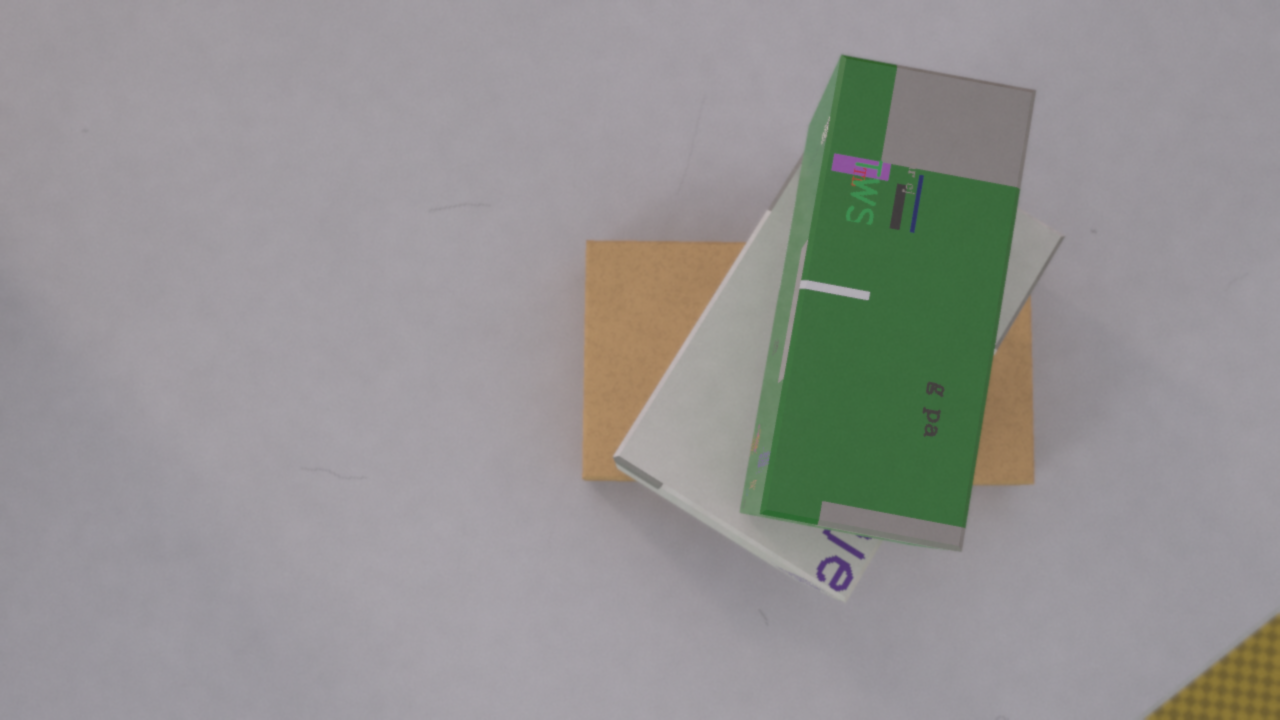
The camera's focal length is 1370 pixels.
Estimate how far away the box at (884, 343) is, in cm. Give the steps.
True size ≈ 6.9 cm
Edge pixels: (850, 533), (933, 71)
Size in pixels = sqrt((933 - 850)^2 + (533 - 71)^2) = 469 px
Distance from the camera = focal length * true size / size in pixels = 1370 * 6.9 / 469 = 20.2 cm
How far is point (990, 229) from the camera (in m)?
0.20
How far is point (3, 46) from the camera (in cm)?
34.0
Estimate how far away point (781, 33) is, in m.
0.34
